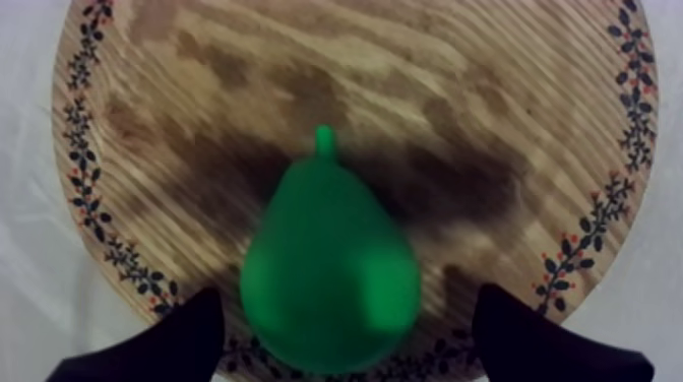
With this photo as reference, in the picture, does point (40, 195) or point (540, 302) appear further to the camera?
point (40, 195)

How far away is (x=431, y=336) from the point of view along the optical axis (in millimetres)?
184

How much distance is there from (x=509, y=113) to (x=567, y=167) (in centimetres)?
3.9

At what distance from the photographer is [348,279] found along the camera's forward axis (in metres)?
0.128

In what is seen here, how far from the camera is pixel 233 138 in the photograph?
181mm

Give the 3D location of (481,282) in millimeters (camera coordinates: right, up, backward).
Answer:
(67, -42, -177)

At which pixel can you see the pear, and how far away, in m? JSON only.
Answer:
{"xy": [326, 244], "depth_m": 0.130}

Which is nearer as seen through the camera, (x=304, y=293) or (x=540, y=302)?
(x=304, y=293)

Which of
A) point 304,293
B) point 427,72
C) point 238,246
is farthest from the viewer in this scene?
point 238,246

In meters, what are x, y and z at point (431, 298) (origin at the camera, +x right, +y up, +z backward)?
(0.044, -0.050, -0.182)

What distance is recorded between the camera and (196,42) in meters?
0.175

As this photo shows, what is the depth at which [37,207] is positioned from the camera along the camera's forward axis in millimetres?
203

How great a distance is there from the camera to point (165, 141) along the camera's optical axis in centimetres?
18.4

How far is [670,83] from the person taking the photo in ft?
0.495

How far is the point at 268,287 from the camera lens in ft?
0.431

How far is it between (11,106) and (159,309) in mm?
178

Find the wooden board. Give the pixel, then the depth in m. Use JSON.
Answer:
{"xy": [437, 90], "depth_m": 0.168}

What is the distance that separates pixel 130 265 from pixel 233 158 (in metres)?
0.086

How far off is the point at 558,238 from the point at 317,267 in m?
0.119
